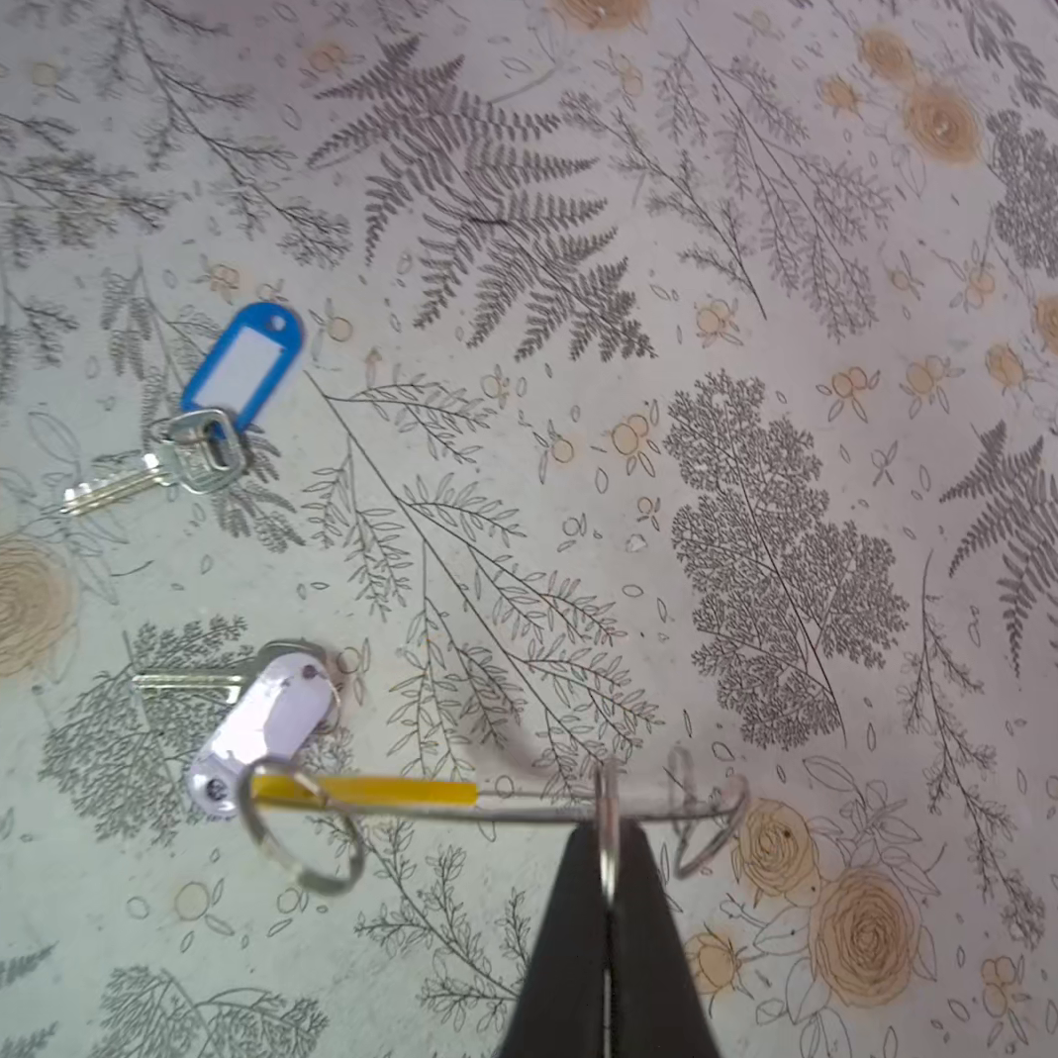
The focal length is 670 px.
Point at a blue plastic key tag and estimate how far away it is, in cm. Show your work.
Location: (258, 345)
Opposite edges: (217, 407), (285, 307)
Span in pixels = sqrt((285 - 217)^2 + (407 - 307)^2) = 121 px
Actual span: about 4.0 cm
Distance = focal length * actual span / span in pixels = 670 * 4.0 / 121 = 22.1 cm
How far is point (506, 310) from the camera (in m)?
0.251
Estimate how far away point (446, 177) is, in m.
0.259
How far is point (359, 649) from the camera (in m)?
0.214
